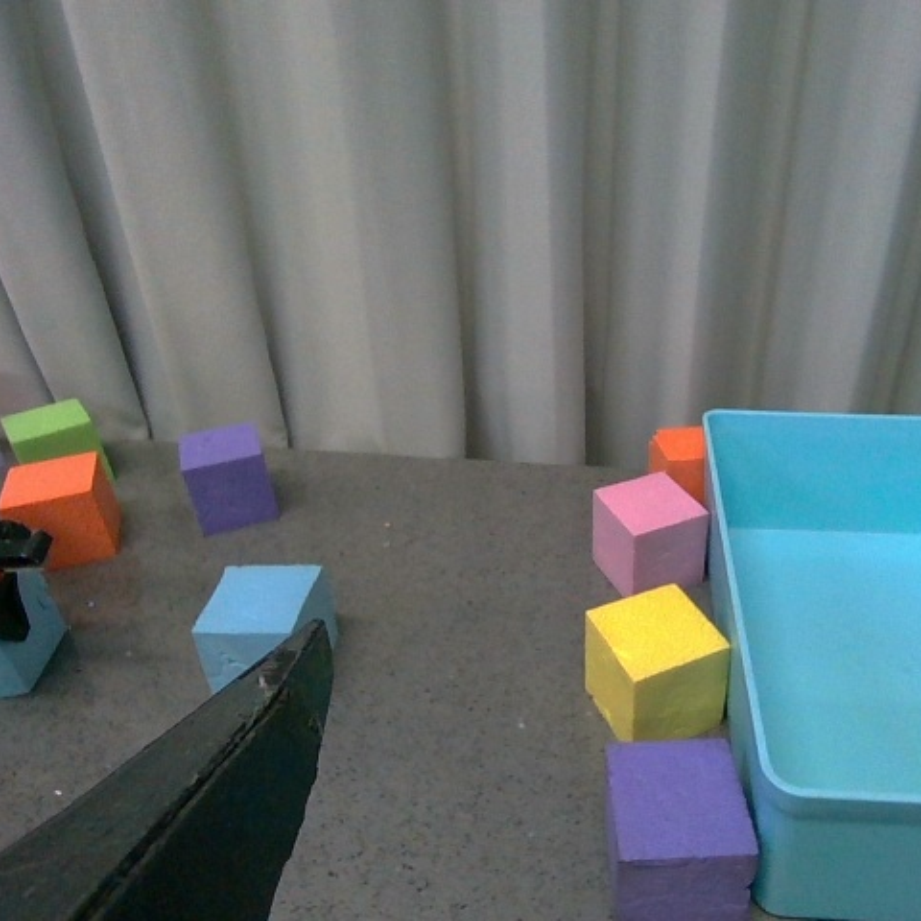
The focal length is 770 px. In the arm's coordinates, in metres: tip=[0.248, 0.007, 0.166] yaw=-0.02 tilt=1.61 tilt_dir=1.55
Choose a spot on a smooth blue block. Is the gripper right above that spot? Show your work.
Smooth blue block: pixel (261, 605)
Where the gripper would land: below the image
Offset right in the image: about -0.188 m
Offset up in the image: about 0.268 m
Image right, in the arm's axes = (cos(yaw), sin(yaw)) = (cos(-0.02), sin(-0.02)) = (1.000, -0.020)
Image up, in the arm's axes = (-sin(yaw), cos(yaw)) = (0.020, 1.000)
Move = offset right * image right + offset up * image up = -0.188 * (1.000, -0.020) + 0.268 * (0.020, 1.000) = (-0.183, 0.272) m
New position = tip + move = (0.248, 0.007) + (-0.183, 0.272) = (0.065, 0.279) m
Length of the move = sqrt((-0.183)^2 + 0.272^2) = 0.328 m
Lined up (within 0.02 m)? 0.328 >= 0.02, so no
